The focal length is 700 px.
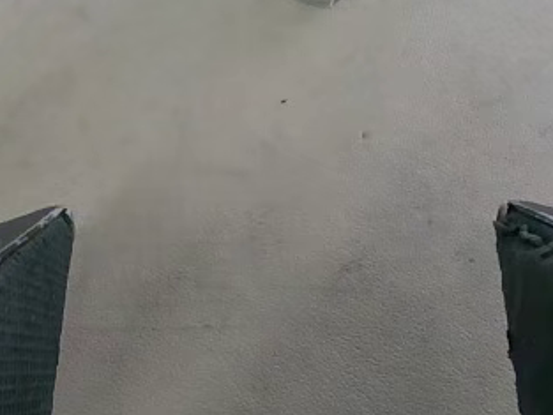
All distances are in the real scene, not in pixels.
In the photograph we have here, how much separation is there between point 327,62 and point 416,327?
2.28 inches

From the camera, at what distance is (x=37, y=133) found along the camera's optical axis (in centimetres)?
12.9

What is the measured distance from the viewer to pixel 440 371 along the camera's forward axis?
107 mm

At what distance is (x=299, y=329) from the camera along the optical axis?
110 millimetres

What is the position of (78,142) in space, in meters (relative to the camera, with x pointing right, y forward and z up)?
(-0.037, 0.128, 0.012)

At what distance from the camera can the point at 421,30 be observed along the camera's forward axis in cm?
14.6

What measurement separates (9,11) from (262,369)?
9.7 cm

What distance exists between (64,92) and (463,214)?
78mm

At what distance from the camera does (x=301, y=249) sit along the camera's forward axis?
4.64 inches

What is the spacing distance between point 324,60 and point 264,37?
0.045ft

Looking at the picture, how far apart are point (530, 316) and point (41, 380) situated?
6.3 cm

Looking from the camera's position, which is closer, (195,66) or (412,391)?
(412,391)

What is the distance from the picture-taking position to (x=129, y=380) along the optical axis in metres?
0.104

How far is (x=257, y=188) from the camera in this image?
0.407ft

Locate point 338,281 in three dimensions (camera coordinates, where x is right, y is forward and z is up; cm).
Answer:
(1.0, 11.5, -1.2)

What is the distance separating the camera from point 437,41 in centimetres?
14.5

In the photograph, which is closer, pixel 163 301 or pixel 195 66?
pixel 163 301

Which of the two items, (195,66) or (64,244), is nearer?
(64,244)

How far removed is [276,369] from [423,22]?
0.269 feet

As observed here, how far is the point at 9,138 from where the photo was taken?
0.419ft

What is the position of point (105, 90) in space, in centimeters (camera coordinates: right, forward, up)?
(-3.4, 13.5, 2.3)
